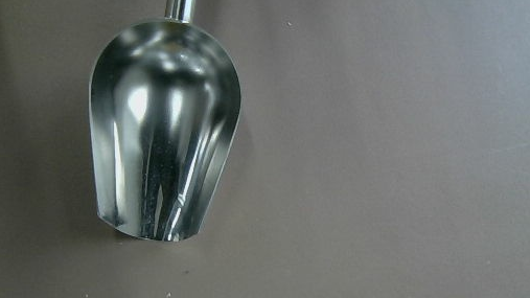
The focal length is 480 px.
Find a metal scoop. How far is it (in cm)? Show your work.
Pixel: (164, 108)
Edges: (90, 98), (239, 98)
Apparent size = 239 − 90 = 149 px
Real size ≈ 9.5 cm
Depth = focal length × real size / apparent size = 480 × 9.5 / 149 = 30.6 cm
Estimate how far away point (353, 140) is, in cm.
37.1
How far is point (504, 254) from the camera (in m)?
0.384
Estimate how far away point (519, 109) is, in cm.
39.0
